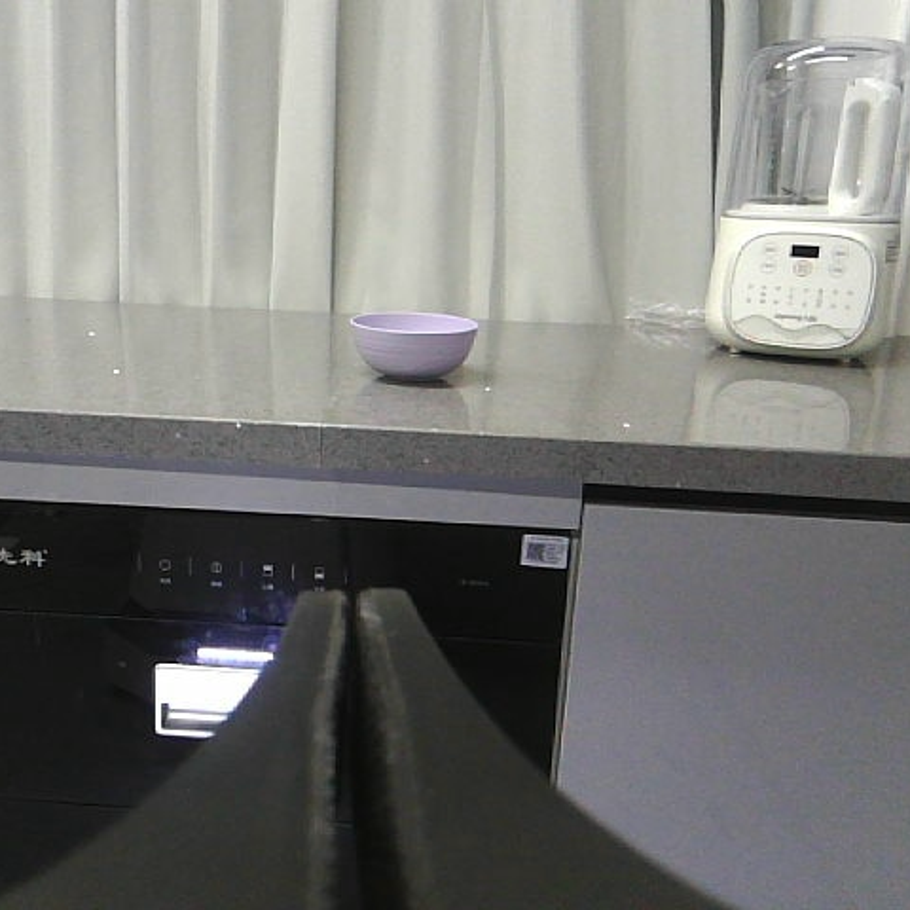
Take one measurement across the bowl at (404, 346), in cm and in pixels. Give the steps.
Actual size ~ 11.4 cm
Endpoints: (357, 346), (471, 346)
Size in the image = 471 - 357 = 114 px
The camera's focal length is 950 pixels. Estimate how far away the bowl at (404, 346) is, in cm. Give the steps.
Depth = focal length * actual size / size in the image = 950 * 11.4 / 114 = 95.0 cm
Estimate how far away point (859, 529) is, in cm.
79.6
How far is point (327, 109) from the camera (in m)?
1.331
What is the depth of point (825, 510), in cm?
80.2
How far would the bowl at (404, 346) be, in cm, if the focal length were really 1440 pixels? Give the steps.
Depth = focal length * actual size / size in the image = 1440 * 11.4 / 114 = 144.0 cm
